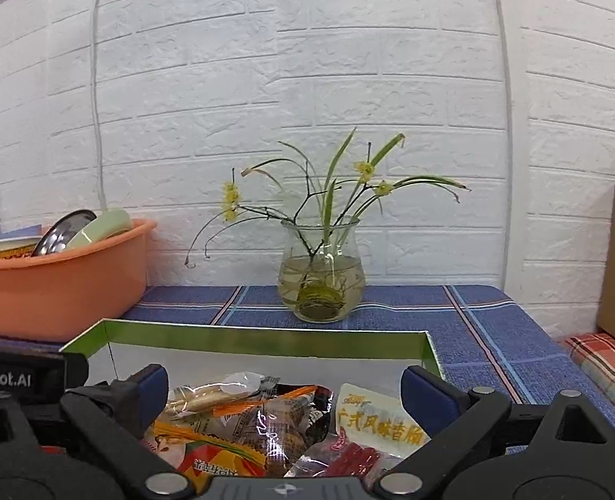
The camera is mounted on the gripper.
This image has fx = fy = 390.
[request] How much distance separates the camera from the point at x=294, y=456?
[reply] 0.186 m
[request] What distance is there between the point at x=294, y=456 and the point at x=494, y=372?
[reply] 0.248 m
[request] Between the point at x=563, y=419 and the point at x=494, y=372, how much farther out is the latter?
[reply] 0.276 m
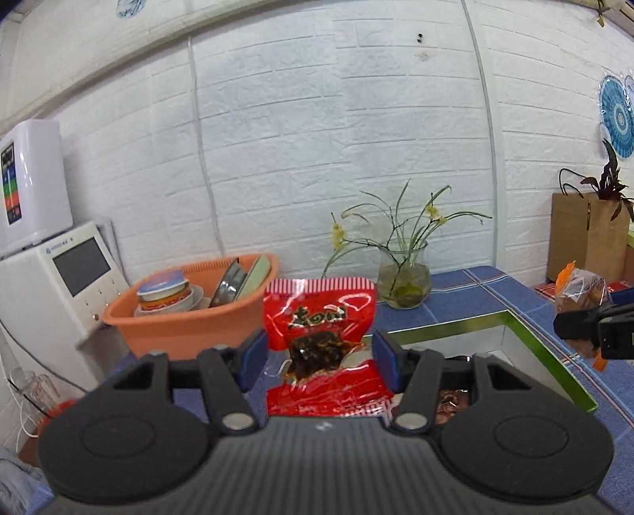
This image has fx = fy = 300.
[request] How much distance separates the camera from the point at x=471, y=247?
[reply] 0.675 m
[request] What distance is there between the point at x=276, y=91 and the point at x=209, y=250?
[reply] 0.385 m
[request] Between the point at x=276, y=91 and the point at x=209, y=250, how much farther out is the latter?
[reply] 0.103 m
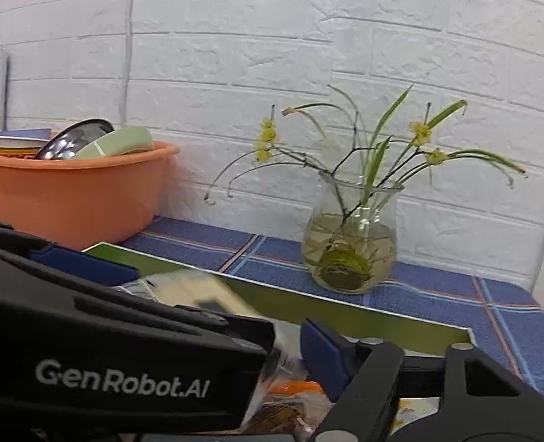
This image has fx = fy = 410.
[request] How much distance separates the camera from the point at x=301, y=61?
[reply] 0.532 m
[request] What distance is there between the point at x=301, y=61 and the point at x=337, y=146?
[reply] 0.126 m
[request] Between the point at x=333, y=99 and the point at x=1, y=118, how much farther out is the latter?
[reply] 0.132 m
